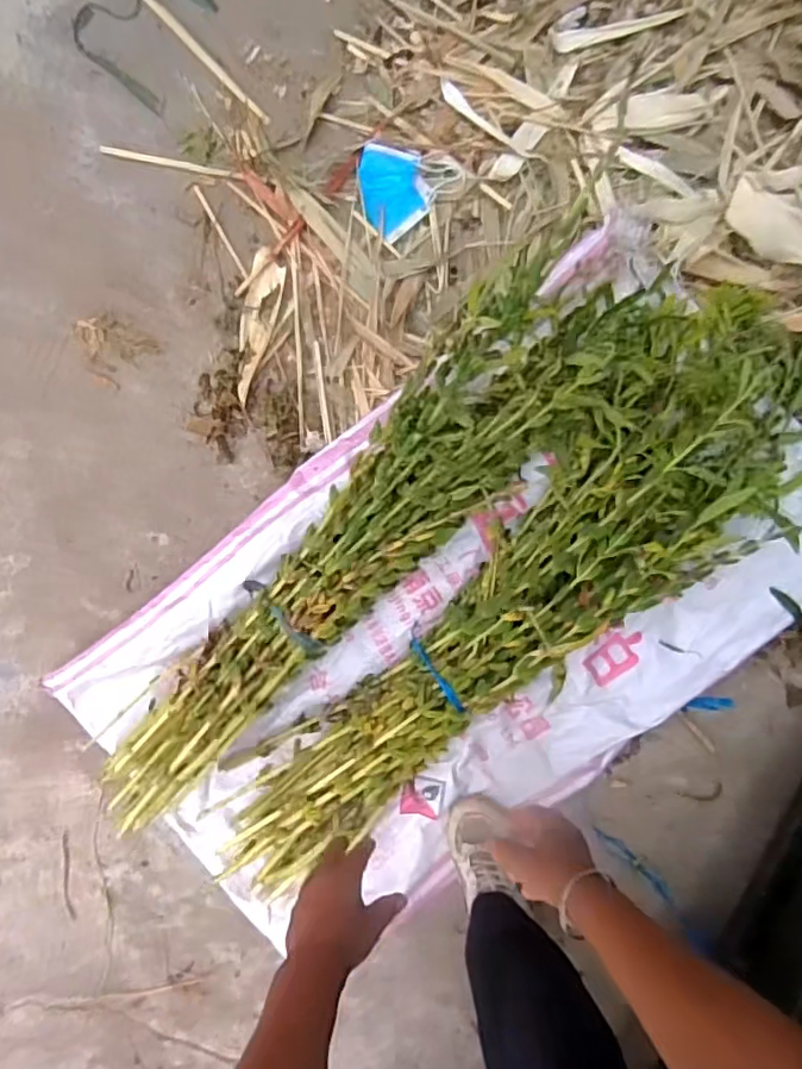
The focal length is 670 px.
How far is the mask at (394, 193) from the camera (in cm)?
97.5
